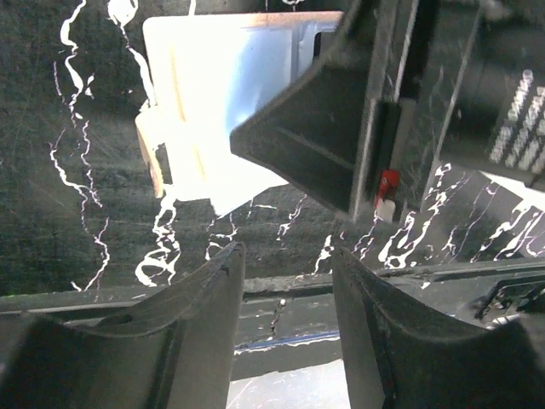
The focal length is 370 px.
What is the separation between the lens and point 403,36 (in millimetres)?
108

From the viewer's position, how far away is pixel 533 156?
0.112 meters

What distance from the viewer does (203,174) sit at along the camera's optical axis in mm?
226

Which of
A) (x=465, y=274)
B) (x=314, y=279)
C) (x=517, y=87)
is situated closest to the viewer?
(x=517, y=87)

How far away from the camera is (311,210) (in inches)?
10.81

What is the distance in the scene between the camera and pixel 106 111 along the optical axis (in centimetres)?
19.1

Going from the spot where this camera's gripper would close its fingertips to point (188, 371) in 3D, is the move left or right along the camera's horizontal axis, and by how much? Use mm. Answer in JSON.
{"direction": "left", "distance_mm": 22}

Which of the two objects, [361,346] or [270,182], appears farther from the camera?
[270,182]

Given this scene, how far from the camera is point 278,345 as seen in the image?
37.1cm

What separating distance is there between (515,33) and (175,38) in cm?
14.3

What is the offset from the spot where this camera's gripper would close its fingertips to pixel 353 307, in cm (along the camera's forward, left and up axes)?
(-5.4, -1.6, -0.8)

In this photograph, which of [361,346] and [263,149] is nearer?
[361,346]

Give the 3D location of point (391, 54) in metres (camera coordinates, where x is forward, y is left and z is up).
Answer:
(0.113, -0.037, 0.047)

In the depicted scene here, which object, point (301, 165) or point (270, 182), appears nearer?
point (301, 165)

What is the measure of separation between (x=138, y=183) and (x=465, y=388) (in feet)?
0.683

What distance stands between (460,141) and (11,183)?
0.216 m

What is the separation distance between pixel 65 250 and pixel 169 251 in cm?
6.3

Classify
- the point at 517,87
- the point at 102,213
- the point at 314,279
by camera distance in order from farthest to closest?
1. the point at 314,279
2. the point at 102,213
3. the point at 517,87

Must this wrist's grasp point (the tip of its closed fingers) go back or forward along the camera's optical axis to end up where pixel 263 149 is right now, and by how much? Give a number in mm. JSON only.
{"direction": "forward", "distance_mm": 32}

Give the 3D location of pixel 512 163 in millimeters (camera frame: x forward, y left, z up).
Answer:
(117, -79, 14)

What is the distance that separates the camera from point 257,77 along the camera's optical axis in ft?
0.648

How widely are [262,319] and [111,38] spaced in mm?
260

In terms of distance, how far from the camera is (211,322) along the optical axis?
9.1 cm

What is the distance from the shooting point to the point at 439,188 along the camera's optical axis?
30.4 centimetres

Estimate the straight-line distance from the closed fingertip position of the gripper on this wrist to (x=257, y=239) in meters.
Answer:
0.129

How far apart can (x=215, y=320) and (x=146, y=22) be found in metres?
0.144

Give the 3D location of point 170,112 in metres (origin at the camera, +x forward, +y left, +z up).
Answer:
(0.199, 0.054, 0.049)
